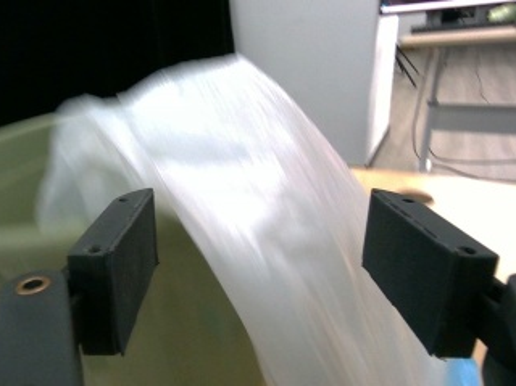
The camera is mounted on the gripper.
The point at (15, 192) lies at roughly 0.2 metres from the camera.
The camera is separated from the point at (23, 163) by 0.2 metres.
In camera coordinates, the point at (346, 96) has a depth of 1.8 metres.
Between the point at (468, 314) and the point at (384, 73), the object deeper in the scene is the point at (384, 73).
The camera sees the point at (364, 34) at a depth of 1.7 metres.
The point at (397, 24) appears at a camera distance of 2.1 metres.
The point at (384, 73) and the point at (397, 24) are 0.3 metres apart.
